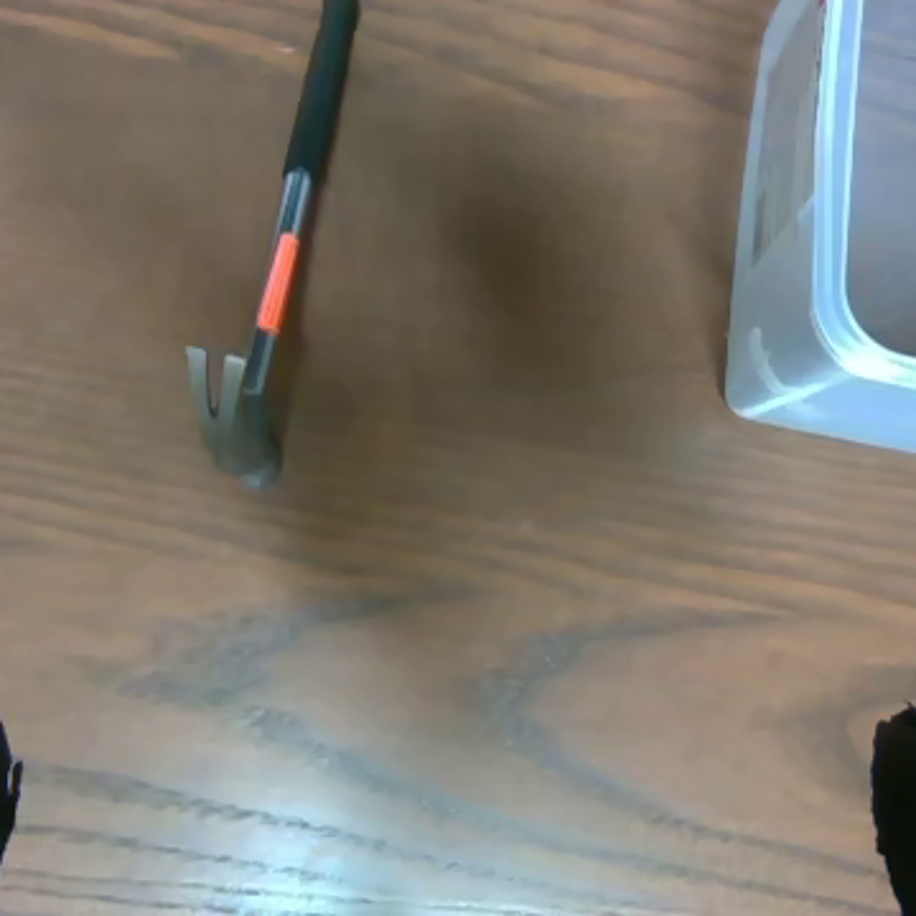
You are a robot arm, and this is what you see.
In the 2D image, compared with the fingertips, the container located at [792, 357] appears higher.
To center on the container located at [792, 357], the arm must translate right.
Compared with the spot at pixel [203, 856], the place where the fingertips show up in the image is higher.
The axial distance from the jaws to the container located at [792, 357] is 14.5 cm.
